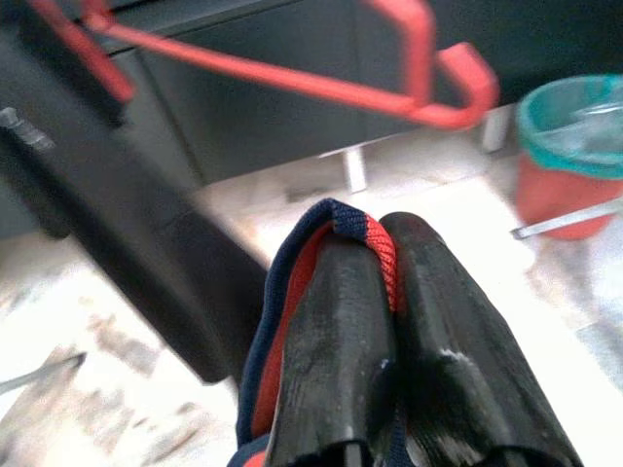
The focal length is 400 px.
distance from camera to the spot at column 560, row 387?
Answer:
About 69.0 centimetres from the camera.
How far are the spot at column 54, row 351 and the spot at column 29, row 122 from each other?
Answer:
Looks like 92.1 centimetres.
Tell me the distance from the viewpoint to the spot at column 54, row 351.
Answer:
It's about 95.2 centimetres away.
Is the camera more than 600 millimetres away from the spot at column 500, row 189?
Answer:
Yep
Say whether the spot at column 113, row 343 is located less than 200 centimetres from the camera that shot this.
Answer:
Yep
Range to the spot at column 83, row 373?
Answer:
I'd estimate 89.8 centimetres.
